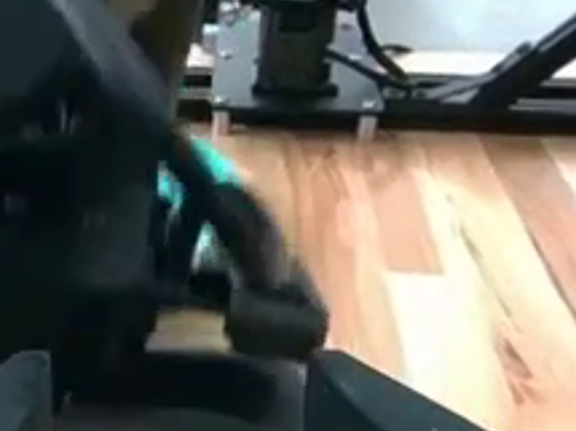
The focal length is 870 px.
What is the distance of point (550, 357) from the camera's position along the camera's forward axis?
0.448 metres

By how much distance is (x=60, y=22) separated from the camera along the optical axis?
163 millimetres

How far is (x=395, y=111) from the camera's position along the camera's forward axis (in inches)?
26.51

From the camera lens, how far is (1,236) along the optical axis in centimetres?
20.4

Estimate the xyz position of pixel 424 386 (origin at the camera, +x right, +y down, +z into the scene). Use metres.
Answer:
(0.060, 0.080, 0.419)

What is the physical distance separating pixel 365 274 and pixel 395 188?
0.113 m

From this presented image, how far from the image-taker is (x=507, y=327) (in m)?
0.468

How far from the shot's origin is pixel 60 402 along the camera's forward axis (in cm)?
37.2

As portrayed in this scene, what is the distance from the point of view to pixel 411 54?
800 millimetres

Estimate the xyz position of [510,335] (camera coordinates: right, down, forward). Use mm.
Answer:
(107, 61, 461)

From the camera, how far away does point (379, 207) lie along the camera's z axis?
0.573 meters

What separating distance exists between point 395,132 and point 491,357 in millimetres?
270

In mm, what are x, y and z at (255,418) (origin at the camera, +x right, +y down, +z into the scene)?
(-15, 88, 379)

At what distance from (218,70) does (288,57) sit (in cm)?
6.4

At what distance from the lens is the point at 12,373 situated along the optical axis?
91mm
